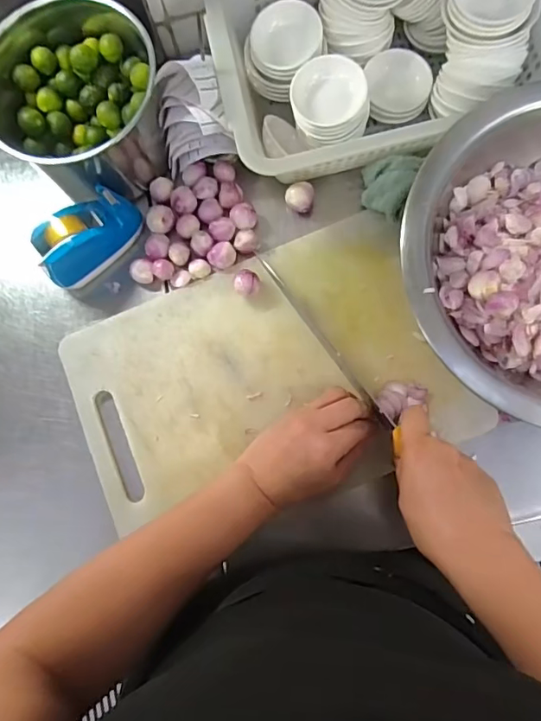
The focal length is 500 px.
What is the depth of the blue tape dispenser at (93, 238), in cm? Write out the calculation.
Endpoints: (46, 274), (136, 205)
Real size ≈ 11.9 cm
Apparent size = √((136 - 46)² + (274 - 205)²) = 113 px
Distance from the camera = focal length · real size / apparent size = 500 · 11.9 / 113 = 52.7 cm
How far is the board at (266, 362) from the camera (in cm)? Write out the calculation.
Endpoints: (116, 532), (491, 408)
Real size ≈ 40.6 cm
Apparent size = √((491 - 116)² + (532 - 408)²) = 395 px
Distance from the camera = focal length · real size / apparent size = 500 · 40.6 / 395 = 51.4 cm
